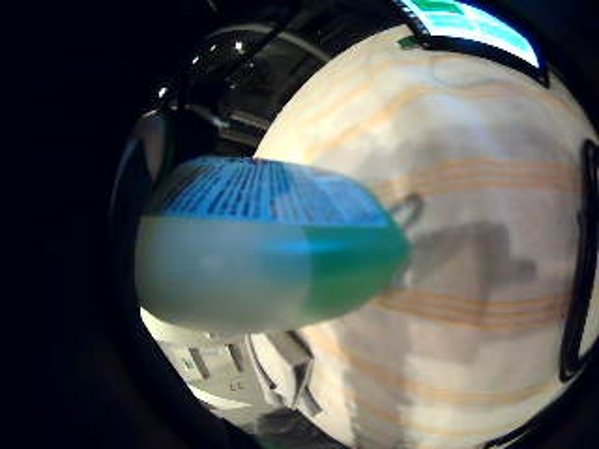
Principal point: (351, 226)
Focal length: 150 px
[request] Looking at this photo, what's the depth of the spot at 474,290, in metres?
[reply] approximately 0.062 metres
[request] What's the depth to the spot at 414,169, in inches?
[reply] approximately 3.6 inches
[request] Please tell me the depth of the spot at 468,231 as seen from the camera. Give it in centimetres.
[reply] approximately 6.8 centimetres
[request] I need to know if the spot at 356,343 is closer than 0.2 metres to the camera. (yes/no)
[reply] yes
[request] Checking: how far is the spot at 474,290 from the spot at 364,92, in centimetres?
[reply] approximately 20.0 centimetres
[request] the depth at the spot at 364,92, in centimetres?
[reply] approximately 12.5 centimetres
